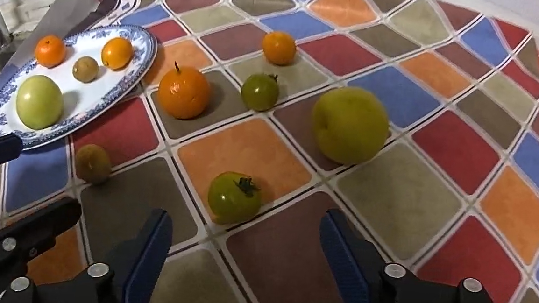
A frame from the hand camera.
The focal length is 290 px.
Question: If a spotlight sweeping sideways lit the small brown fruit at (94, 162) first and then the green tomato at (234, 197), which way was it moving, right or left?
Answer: right

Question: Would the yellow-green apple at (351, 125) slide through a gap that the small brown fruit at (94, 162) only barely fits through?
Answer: no

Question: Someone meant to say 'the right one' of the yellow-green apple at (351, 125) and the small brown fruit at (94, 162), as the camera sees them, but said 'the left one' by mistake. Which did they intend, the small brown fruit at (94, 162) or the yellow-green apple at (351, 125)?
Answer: the yellow-green apple

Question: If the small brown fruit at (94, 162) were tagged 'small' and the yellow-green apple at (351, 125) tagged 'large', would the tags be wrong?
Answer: no

